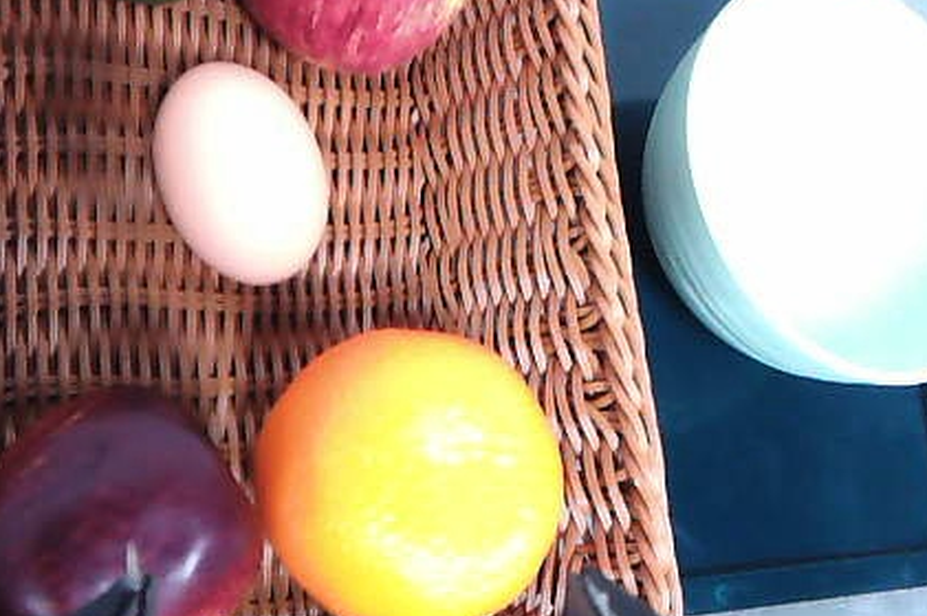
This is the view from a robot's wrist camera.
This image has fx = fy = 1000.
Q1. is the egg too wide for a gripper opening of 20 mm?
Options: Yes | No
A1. Yes

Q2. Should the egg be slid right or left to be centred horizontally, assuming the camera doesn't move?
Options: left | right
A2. right

